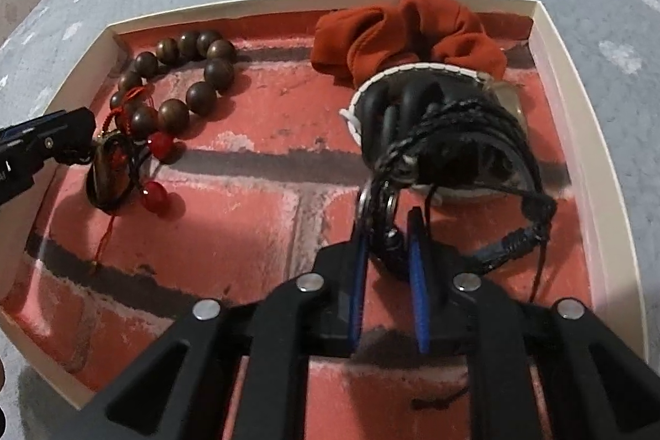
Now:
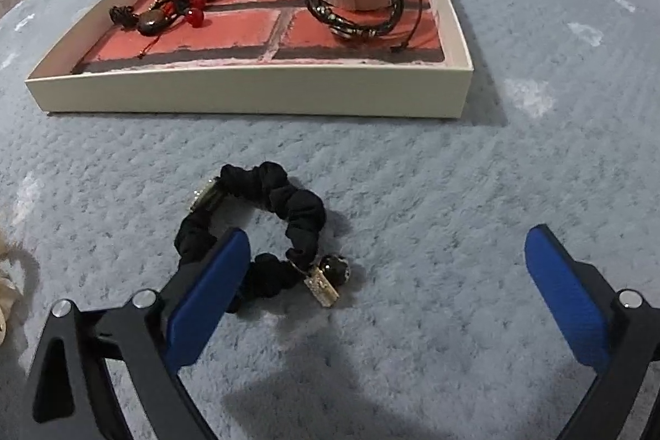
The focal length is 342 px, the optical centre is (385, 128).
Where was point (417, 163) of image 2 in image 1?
out of view
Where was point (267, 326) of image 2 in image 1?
out of view
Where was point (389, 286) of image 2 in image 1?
out of view
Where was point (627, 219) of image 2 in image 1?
out of view
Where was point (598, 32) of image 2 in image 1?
out of view
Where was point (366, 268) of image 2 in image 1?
out of view
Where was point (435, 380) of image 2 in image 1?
out of view
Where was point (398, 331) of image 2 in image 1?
out of view
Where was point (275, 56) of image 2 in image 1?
hidden
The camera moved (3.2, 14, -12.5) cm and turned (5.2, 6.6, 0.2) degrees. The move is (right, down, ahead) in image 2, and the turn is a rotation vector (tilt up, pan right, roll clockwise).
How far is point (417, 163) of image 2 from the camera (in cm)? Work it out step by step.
Match in image 1: out of view, so can't triangulate
Depth ~ 16.6 cm
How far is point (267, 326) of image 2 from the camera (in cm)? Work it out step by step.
Match in image 1: out of view, so can't triangulate
Depth ~ 10.8 cm
